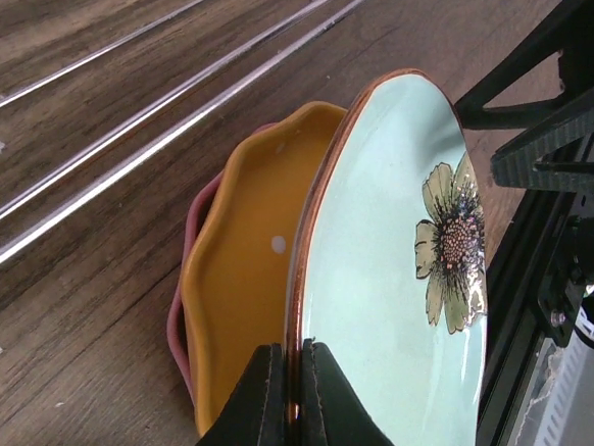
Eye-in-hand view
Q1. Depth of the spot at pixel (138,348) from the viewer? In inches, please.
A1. 6.5

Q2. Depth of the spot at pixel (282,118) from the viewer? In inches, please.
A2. 8.7

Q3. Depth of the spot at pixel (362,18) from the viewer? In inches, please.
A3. 10.6

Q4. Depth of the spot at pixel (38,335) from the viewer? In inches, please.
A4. 5.7

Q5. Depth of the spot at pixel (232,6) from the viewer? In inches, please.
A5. 8.3

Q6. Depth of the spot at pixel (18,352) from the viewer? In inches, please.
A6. 5.6

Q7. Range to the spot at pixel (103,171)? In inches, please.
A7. 6.5

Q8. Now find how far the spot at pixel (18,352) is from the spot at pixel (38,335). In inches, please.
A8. 0.3

